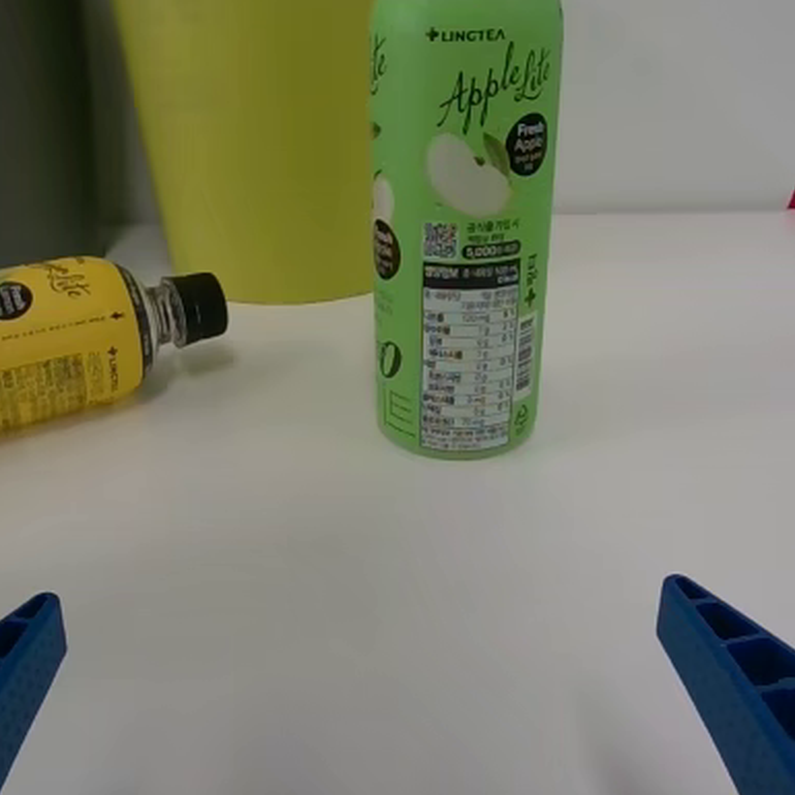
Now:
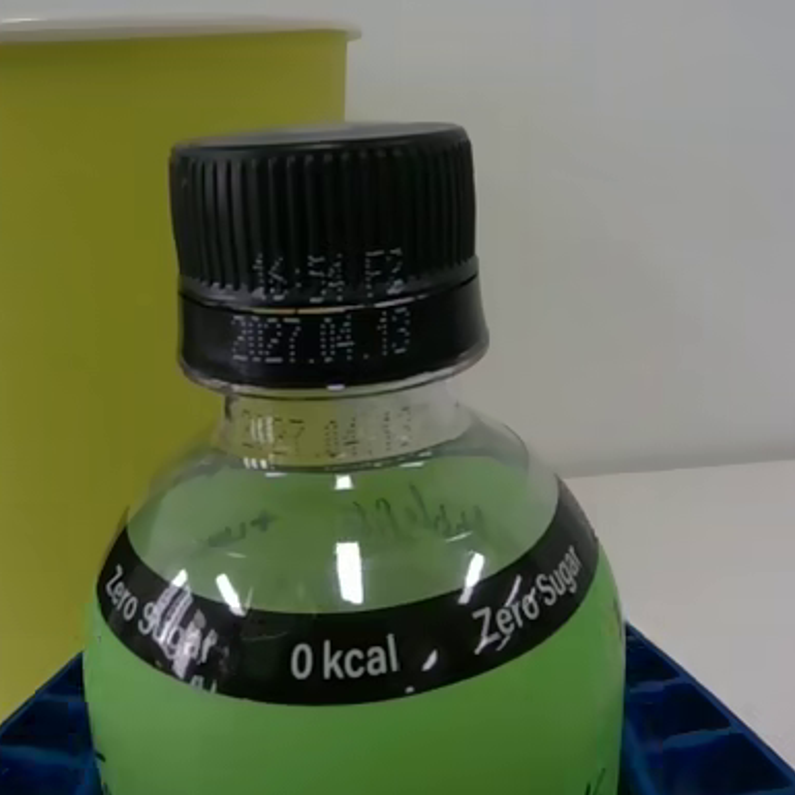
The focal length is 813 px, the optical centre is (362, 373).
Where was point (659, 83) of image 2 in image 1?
out of view
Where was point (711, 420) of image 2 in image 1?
[705, 177]
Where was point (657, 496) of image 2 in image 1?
[656, 224]
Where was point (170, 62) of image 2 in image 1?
out of view
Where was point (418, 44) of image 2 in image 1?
out of view
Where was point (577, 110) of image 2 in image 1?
out of view
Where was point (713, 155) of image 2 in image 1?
out of view
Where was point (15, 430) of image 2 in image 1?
[257, 69]
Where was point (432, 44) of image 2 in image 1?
out of view
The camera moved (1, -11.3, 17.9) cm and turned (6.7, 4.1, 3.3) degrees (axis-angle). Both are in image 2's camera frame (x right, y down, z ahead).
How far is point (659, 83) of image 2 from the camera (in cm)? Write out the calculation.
Same point in image 1: out of view, so can't triangulate
Depth ≈ 38.1 cm
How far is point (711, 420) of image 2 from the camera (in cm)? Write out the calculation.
Same point in image 1: (705, 177)
Lens distortion: small
With the camera's turn undone = (705, 177) rotated by (-6.7, -4.1, -3.3) degrees = (623, 262)
Disparity in y = 262 - 420 = -158 px
Pixels from centre = 262 - 373 = -111 px
Depth = (focal length × move down - pixels from centre × move ahead) / disparity = (813 × (-11.3) - (-111) × 17.9) / (-158) = (-9186.9 - (-1986.9)) / (-158) = -7200 / (-158) = 45.6 cm
